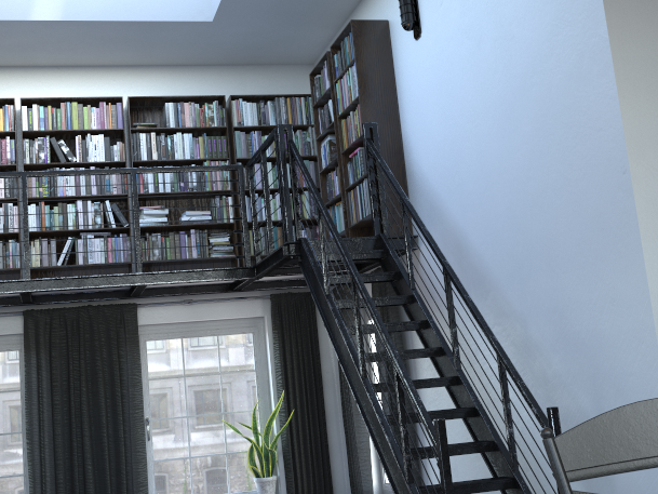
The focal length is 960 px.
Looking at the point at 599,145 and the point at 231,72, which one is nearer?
the point at 599,145

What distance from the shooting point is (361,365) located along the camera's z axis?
17.5 ft

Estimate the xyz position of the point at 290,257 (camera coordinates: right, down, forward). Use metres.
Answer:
(-0.27, 0.07, 6.55)

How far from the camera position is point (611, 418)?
1523 mm

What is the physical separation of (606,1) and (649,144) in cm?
69

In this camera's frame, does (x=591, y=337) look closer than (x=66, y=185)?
Yes

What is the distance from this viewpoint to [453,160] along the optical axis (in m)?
6.09

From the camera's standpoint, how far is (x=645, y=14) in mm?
4470

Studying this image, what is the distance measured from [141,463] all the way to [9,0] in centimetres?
385

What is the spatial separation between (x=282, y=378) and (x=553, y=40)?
14.3ft

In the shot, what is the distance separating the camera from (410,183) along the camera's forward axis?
681 centimetres

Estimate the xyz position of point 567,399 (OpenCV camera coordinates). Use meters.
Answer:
(1.20, 0.77, 4.93)

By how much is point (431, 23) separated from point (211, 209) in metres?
2.84

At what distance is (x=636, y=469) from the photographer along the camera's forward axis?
59.1 inches

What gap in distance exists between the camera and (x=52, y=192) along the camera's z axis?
7.86 m

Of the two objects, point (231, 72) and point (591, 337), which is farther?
point (231, 72)

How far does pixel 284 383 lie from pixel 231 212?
1541mm

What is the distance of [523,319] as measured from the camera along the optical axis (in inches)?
210

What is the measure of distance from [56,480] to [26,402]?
2.20 feet

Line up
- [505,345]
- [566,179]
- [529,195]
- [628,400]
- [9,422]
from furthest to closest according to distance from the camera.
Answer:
[9,422] → [505,345] → [529,195] → [566,179] → [628,400]

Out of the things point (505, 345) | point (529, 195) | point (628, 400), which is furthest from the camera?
point (505, 345)

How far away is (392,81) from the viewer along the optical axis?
695cm

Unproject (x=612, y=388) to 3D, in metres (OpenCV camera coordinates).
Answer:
(1.31, 0.65, 4.55)
